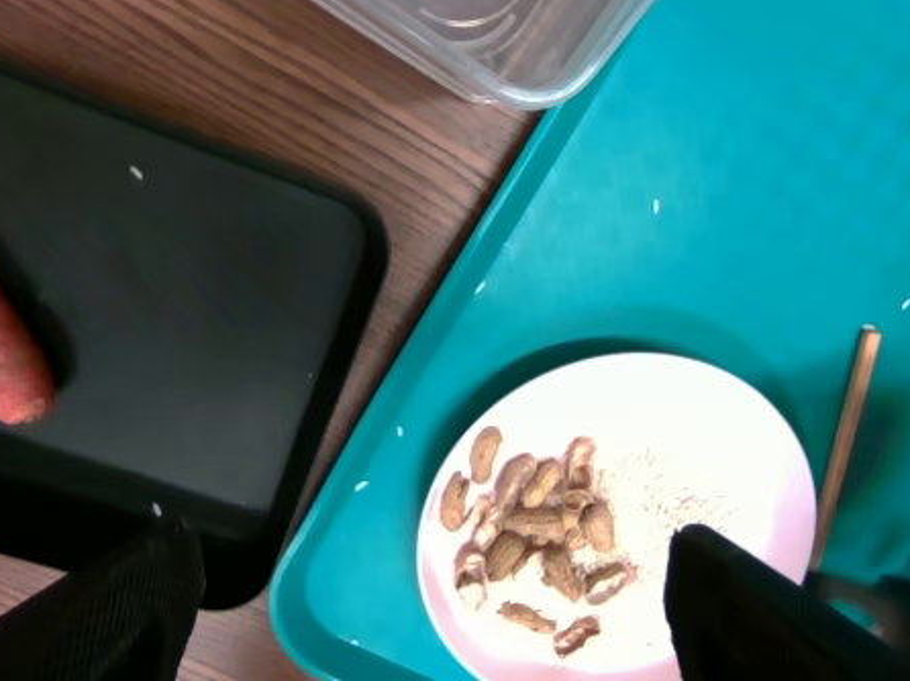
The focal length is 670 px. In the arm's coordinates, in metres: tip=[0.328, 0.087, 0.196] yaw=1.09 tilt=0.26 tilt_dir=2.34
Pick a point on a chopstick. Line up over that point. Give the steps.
Chopstick: at (868, 345)
Spot straight below the gripper: (395, 297)
Error right in the picture ≈ 0.219 m
Error up in the picture ≈ -0.022 m
Picture right, in the arm's axes = (cos(yaw), sin(yaw)) = (cos(1.09), sin(1.09)) = (0.462, 0.887)
Picture up, in the arm's axes = (-sin(yaw), cos(yaw)) = (-0.887, 0.462)
Move = error right · picture right + error up · picture up = 0.219 · (0.462, 0.887) + (-0.022) · (-0.887, 0.462) = (0.121, 0.184) m
Target = tip + move = (0.328, 0.087) + (0.121, 0.184) = (0.449, 0.271) m
Distance to move = √(0.121² + 0.184²) = 0.220 m
Lined up already (within 0.02 m)? 0.220 ≥ 0.02, so no
